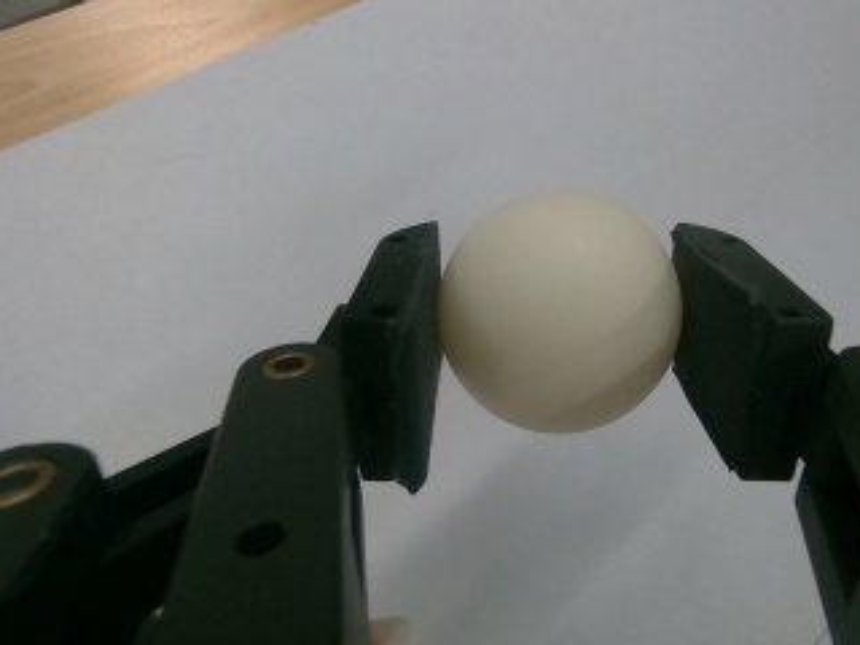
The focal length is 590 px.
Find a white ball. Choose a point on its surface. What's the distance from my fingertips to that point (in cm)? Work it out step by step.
Where the fingertips would meet: pixel (543, 297), depth ≈ 10.8 cm
White ball: pixel (560, 291), depth ≈ 9.6 cm
Forward = object depth - fingertip depth = 9.6 - 10.8 = -1.2 cm
Right of the fingertips ≈ 0.2 cm
Down from the fingertips ≈ 0.0 cm
Distance = sqrt(forward^2 + right^2 + down^2) = sqrt((-1.2)^2 + 0.2^2 + 0.0^2) = 1.2 cm
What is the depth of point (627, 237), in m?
0.103
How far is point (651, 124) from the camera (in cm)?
24.7
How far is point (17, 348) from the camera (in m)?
0.177
